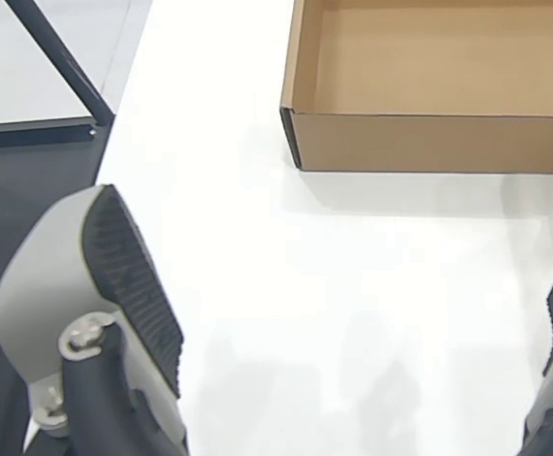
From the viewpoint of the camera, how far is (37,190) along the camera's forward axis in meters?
0.573

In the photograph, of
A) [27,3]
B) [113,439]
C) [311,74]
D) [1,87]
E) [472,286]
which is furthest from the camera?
[1,87]

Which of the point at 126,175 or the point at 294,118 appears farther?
the point at 126,175

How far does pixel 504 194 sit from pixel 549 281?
0.216 feet

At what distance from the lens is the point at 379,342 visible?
280 mm

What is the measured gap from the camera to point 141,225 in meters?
0.341

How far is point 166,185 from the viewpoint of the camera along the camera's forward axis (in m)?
0.353

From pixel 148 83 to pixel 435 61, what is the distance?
0.799 ft

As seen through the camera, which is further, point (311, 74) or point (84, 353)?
point (311, 74)

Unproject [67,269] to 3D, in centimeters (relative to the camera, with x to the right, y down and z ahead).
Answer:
(-3.9, 0.8, 9.0)

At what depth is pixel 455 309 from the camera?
0.281m

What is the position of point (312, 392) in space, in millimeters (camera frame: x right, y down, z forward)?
(21, 95, 274)

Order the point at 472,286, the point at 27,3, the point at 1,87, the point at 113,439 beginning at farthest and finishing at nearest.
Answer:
the point at 1,87
the point at 27,3
the point at 472,286
the point at 113,439

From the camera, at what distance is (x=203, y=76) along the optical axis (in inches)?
15.62

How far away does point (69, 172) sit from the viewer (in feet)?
1.923

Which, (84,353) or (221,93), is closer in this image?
(84,353)

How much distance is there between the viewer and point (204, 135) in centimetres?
36.8

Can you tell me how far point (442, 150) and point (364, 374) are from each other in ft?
0.499

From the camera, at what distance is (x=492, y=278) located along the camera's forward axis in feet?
0.936

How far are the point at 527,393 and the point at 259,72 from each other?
0.307 m

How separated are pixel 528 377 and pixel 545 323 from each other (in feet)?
0.117

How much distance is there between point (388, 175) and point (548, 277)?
125 mm

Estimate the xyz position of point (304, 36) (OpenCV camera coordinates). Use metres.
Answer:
(0.020, -0.138, 0.327)
